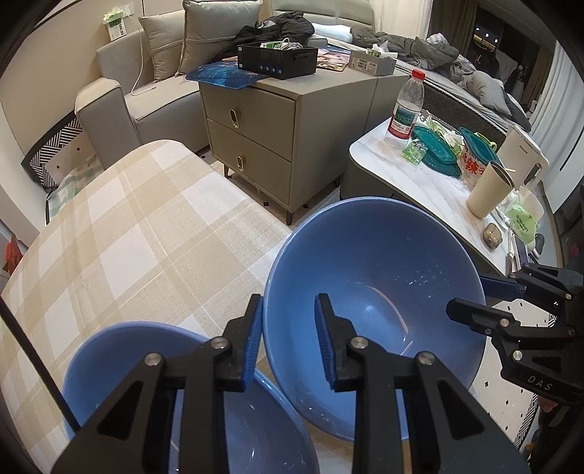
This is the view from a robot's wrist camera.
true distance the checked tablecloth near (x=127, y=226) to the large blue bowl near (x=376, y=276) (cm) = 30.4
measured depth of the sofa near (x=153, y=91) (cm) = 73.5
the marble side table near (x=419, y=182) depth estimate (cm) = 44.6
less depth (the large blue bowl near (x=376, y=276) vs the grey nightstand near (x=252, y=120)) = large blue bowl
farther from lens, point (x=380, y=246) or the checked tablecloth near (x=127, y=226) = checked tablecloth near (x=127, y=226)
